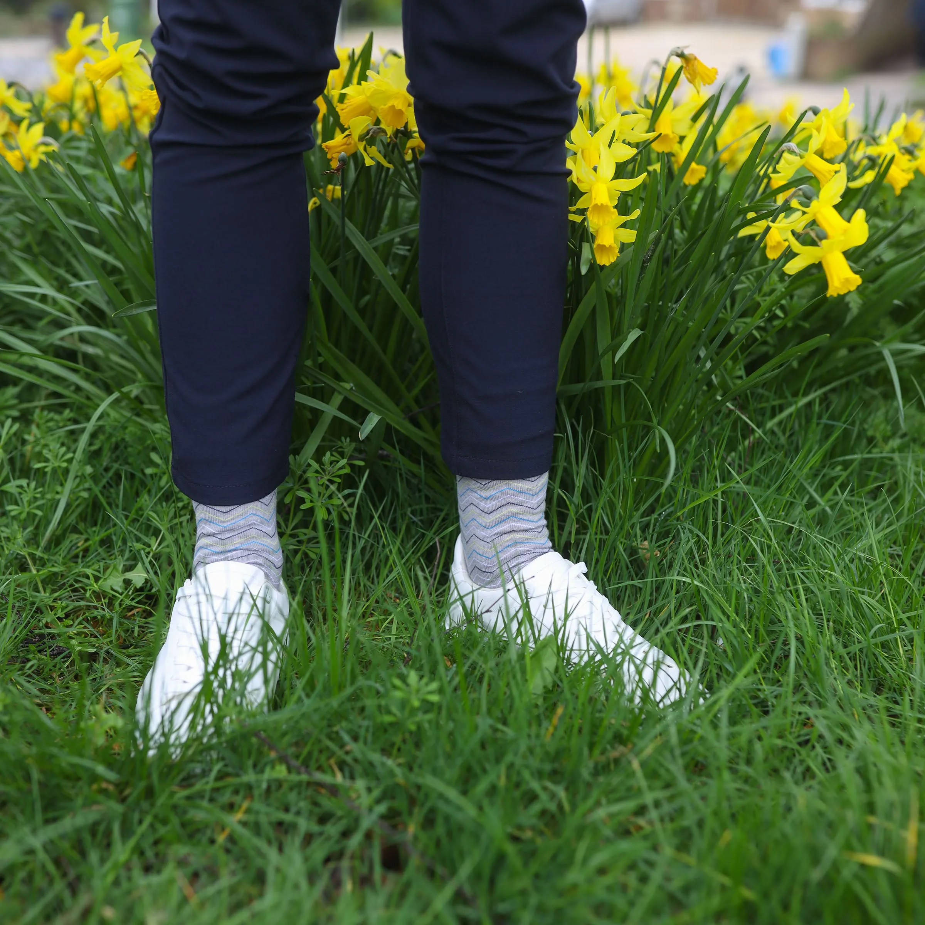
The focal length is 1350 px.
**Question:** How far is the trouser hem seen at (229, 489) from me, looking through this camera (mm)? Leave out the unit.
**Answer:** 1250

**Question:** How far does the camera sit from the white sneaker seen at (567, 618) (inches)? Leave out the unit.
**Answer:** 49.3

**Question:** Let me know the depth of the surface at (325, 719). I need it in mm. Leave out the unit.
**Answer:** 1158

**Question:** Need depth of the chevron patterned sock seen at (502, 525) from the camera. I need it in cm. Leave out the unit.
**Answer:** 130.4

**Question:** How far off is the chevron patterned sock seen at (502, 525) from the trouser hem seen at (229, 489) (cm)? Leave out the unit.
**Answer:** 26.2

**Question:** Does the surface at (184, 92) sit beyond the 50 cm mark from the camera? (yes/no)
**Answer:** yes

